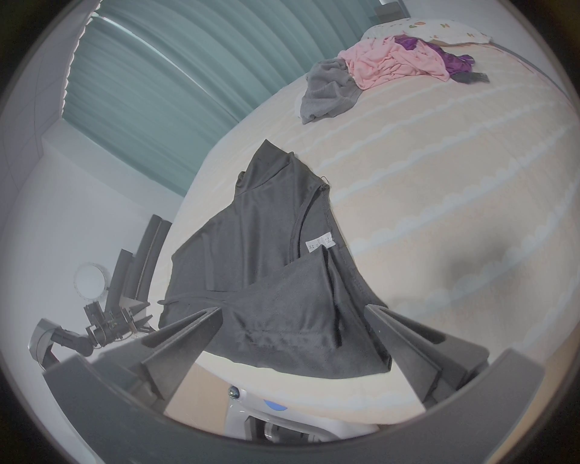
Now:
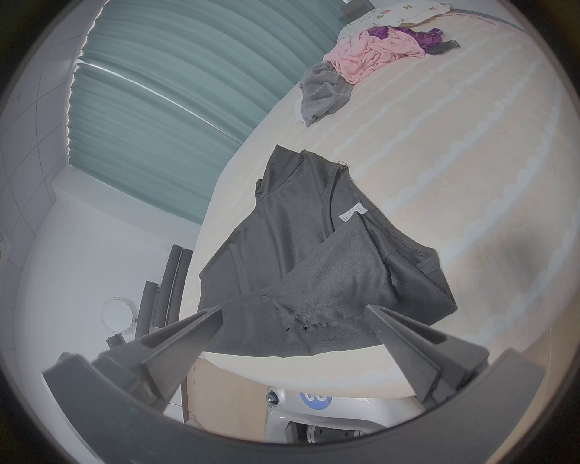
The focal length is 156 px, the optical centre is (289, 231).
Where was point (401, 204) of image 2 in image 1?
[371, 248]
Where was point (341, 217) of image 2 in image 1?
[307, 244]
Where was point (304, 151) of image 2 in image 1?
[291, 154]
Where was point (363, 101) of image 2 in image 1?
[367, 112]
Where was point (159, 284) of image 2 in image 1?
[133, 253]
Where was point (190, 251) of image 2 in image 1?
[169, 224]
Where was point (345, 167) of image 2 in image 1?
[327, 186]
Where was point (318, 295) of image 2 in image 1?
[270, 317]
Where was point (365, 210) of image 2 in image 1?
[333, 243]
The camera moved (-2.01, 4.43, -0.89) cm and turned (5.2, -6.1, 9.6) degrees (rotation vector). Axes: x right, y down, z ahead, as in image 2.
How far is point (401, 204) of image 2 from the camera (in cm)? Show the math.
In image 1: (371, 248)
Lens distortion: too large to triangulate
Depth ≈ 14.8 cm
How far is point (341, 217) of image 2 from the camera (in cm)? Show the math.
In image 1: (307, 244)
Lens distortion: small
Corrected for the turn = (307, 244) rotated by (-5.2, 6.1, -9.6) degrees = (328, 254)
Disparity in y = 254 - 217 = 37 px
Pixels from centre = 254 - 231 = 23 px
Depth = (focal length × move down - pixels from centre × move ahead) / disparity = (156 × 4.43 - 23 × (-0.89)) / 37 = (691.08 - (-20.47)) / 37 = 711.55 / 37 = 19.2 cm
